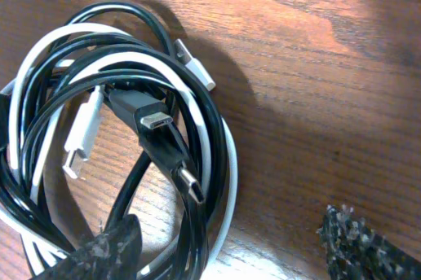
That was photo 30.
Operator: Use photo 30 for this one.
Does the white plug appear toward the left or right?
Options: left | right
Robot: left
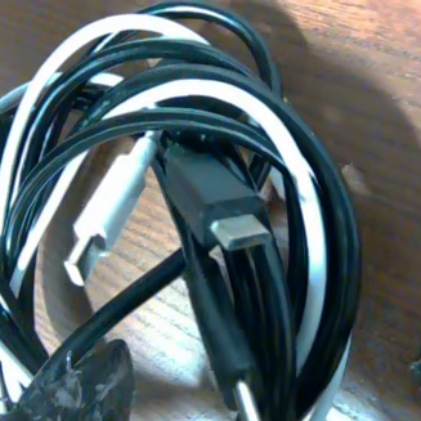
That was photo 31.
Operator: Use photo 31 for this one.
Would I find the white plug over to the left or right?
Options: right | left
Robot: left
